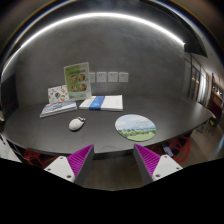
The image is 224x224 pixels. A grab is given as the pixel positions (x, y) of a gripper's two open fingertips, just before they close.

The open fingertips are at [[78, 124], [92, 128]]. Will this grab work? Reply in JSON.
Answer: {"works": false, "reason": "finger_hits_object"}

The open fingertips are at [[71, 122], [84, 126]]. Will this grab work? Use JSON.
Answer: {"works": true}

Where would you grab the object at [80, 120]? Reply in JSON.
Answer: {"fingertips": [[68, 125], [81, 129]]}

